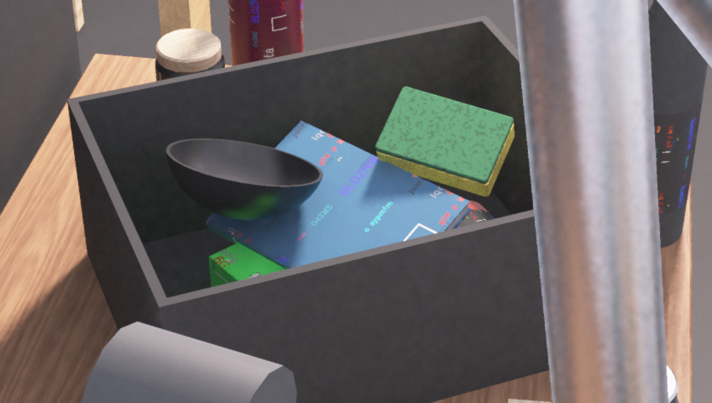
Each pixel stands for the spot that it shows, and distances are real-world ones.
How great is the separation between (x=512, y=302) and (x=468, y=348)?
53mm

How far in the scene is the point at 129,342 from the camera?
787mm

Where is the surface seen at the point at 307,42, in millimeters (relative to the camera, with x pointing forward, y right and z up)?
(3636, -112, 368)

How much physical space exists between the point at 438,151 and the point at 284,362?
24.5cm

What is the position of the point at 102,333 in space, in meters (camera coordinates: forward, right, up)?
(1.373, -0.221, -0.115)

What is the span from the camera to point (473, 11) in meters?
3.75

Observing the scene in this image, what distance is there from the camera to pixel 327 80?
144.5 centimetres

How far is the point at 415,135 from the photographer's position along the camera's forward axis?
1.35 meters

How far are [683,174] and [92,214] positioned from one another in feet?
1.74

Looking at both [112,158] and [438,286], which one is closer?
[438,286]

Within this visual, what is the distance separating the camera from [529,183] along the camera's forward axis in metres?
1.45

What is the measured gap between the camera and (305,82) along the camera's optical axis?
56.57 inches

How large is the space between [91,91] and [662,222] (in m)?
0.63

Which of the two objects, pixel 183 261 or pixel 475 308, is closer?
pixel 475 308

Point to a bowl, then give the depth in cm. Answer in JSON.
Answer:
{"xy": [243, 169], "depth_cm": 138.6}

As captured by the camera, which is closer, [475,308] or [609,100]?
[609,100]

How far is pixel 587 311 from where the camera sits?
2.937ft

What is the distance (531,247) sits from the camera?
48.96 inches
